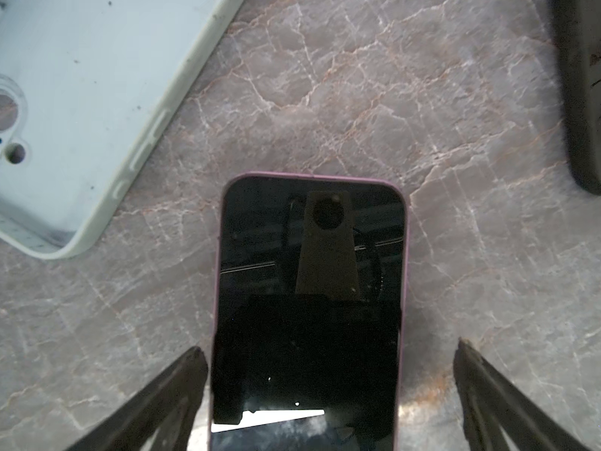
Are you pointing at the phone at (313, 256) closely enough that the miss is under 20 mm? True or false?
false
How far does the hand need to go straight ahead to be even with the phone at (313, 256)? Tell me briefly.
Around 19 mm to go.
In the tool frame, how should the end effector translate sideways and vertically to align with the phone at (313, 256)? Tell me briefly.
Move 5 mm to the left and 31 mm up.
